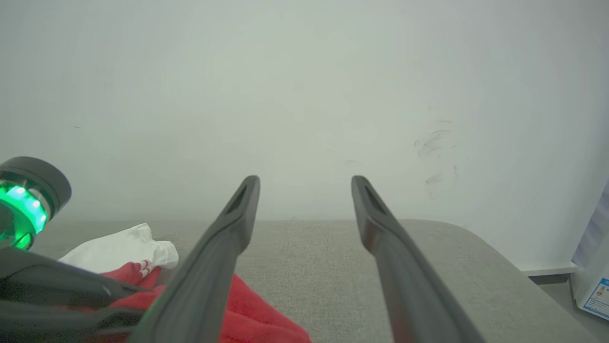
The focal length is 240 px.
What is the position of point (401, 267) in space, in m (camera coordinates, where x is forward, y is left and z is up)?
(0.066, -0.028, -0.028)

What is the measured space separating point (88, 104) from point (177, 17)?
0.935 feet

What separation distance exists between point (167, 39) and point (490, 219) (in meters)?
0.899

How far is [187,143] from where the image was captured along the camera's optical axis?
53.9 cm

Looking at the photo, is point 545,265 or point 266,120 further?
point 545,265

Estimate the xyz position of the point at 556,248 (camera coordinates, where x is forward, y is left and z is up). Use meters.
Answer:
(0.654, -0.757, -0.239)

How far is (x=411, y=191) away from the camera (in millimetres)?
587

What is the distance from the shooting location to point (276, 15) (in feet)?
1.512

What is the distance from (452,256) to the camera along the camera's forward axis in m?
0.342

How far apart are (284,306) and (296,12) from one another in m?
0.508

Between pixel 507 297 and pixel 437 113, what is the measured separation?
383mm

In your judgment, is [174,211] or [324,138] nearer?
[324,138]

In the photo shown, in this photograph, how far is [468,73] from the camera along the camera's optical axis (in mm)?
497

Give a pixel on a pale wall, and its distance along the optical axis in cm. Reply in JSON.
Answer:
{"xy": [304, 72], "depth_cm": 49.4}

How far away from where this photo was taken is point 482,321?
0.241 meters

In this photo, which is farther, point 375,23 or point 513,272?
point 375,23

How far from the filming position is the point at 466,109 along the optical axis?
1.711 feet

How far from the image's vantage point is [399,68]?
19.44 inches
